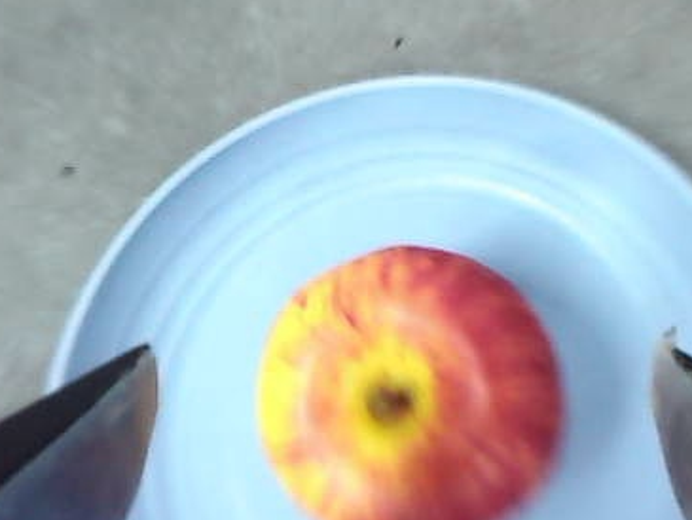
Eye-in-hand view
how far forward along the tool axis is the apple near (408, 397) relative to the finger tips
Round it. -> I'd say 3 centimetres.
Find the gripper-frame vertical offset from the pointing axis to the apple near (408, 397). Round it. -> Move 3 centimetres down.
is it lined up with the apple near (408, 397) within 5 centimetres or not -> Yes
